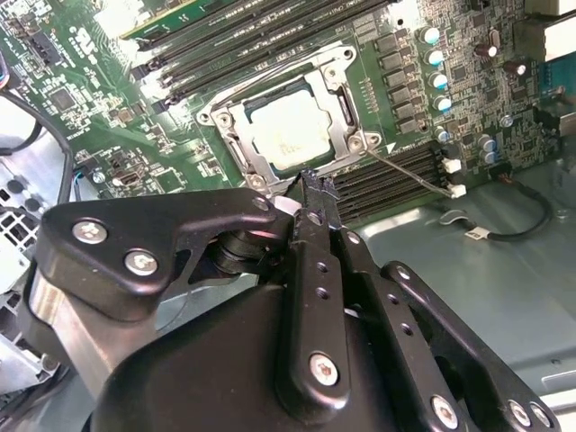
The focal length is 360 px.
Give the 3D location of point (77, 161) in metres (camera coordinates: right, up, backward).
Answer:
(-0.140, 0.035, -0.237)

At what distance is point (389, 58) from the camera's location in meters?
0.200

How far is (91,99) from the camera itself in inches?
8.50

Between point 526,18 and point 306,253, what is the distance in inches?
7.69

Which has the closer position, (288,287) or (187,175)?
(288,287)

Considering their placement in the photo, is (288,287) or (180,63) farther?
(180,63)

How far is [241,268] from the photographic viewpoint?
10.9 cm

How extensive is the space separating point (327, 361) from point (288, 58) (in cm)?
18.1

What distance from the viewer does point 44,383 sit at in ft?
0.808

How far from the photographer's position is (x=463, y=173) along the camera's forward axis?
23.2 cm

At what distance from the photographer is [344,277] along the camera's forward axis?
107mm

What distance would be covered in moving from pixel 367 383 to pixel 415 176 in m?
0.197

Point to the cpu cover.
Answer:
(348, 107)

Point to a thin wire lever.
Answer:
(409, 173)

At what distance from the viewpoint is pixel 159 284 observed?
2.68 inches

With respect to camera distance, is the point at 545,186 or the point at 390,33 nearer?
the point at 390,33

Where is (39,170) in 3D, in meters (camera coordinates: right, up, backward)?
(-0.178, 0.032, -0.255)

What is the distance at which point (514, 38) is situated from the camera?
0.654ft

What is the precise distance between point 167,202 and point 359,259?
0.198ft
